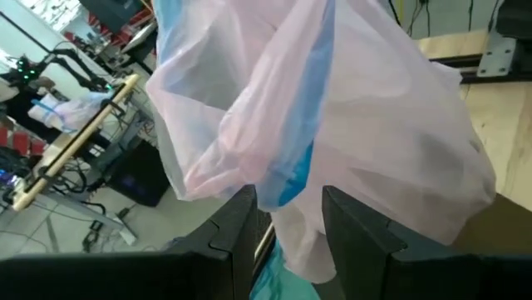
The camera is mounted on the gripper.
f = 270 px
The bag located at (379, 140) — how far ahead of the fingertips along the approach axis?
9.2 cm

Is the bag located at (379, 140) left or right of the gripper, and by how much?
right: 7.1 cm

